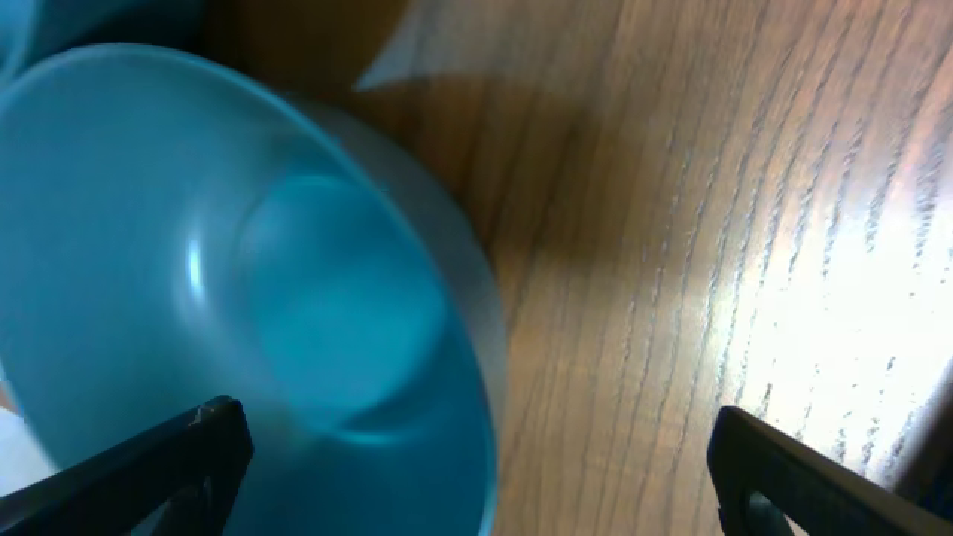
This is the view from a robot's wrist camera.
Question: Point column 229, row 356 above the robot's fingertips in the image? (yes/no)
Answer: yes

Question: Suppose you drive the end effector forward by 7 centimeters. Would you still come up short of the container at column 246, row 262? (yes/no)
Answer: yes

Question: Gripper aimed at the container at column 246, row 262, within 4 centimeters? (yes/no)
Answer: no

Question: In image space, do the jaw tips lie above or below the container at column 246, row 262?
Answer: below

